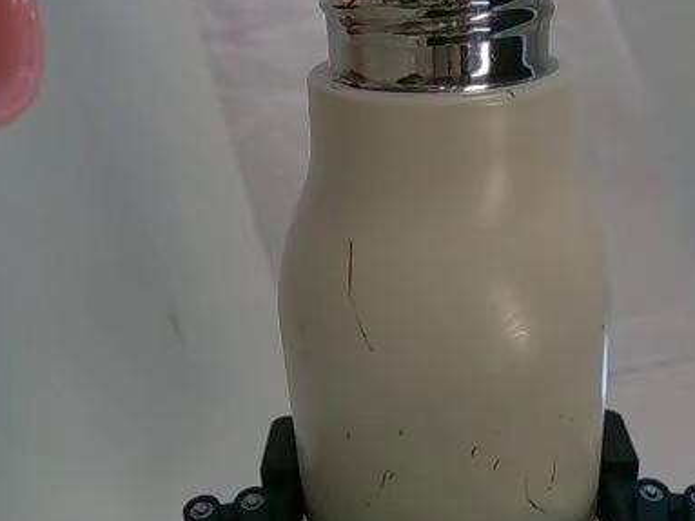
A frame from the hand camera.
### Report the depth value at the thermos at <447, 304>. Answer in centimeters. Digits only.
12

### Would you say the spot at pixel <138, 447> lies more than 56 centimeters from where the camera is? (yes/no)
no

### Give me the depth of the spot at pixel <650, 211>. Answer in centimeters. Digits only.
52

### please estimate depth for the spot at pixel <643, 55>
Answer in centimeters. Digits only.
59

